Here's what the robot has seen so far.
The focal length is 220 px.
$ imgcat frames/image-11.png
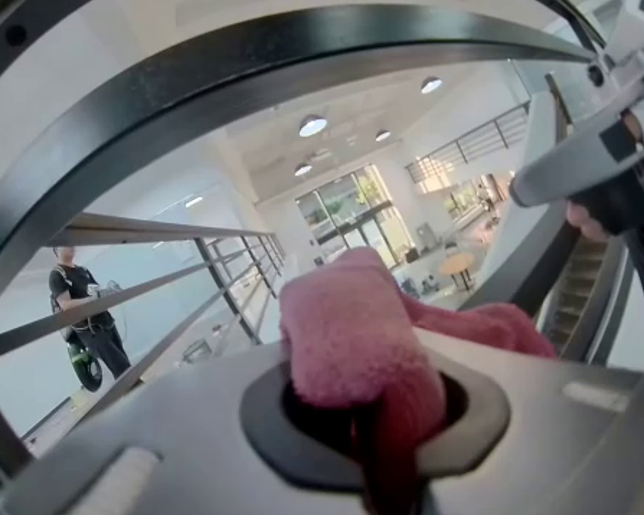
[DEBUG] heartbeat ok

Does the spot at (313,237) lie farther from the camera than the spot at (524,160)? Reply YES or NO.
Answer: YES
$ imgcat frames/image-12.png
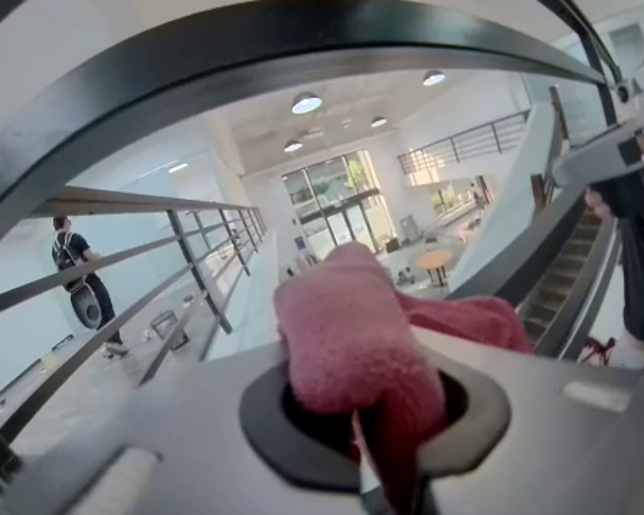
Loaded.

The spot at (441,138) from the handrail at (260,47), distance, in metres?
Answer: about 6.85 metres
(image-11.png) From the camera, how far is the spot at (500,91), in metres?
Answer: about 3.03 metres
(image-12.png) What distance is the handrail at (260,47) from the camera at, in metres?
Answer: about 0.06 metres
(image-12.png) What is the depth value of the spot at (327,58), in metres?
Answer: about 0.07 metres
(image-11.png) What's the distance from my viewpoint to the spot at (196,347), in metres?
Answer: about 1.71 metres
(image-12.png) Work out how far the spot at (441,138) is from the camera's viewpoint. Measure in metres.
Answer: about 5.00 metres
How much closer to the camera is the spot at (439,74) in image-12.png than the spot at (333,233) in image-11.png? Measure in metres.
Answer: 4.07 metres
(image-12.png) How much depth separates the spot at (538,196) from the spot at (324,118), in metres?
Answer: about 3.75 metres
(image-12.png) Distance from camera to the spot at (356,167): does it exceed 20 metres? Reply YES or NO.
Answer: NO
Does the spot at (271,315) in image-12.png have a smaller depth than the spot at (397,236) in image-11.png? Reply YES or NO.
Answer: YES
